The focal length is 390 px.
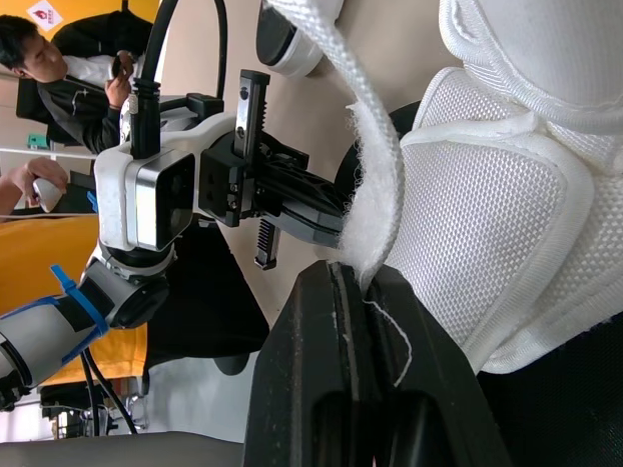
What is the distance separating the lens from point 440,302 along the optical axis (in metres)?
0.127

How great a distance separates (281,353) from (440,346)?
26 mm

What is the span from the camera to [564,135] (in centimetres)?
10.9

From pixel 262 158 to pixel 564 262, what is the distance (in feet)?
0.507

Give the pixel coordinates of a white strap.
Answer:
[377, 181]

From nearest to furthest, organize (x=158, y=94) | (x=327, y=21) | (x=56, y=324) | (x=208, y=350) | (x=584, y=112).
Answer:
(x=327, y=21), (x=584, y=112), (x=158, y=94), (x=56, y=324), (x=208, y=350)

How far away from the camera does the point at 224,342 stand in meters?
0.858

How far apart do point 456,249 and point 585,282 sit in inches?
1.40

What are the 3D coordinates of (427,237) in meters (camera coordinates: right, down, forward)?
(0.040, 0.001, 0.135)

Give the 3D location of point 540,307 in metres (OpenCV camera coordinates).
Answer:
(0.069, 0.022, 0.118)

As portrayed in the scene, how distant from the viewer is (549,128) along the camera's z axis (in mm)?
111

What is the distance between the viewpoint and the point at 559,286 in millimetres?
113

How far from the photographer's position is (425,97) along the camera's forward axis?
0.160 m

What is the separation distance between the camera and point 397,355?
6.1cm

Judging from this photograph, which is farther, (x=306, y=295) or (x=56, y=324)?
(x=56, y=324)

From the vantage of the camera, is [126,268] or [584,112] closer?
[584,112]

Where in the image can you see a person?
(50, 61)

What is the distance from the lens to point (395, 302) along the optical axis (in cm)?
7.0
